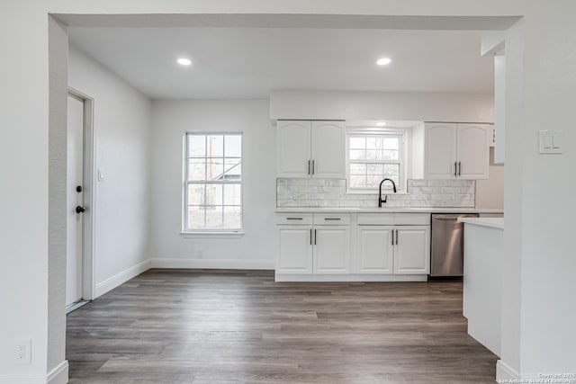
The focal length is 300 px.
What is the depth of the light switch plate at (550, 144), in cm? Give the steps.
Edge pixels: (538, 143), (562, 143)
True span: about 13.1 cm
Span in the image = 562 - 538 = 24 px
Distance = focal length * true span / span in the image = 300 * 13.1 / 24 = 163.8 cm
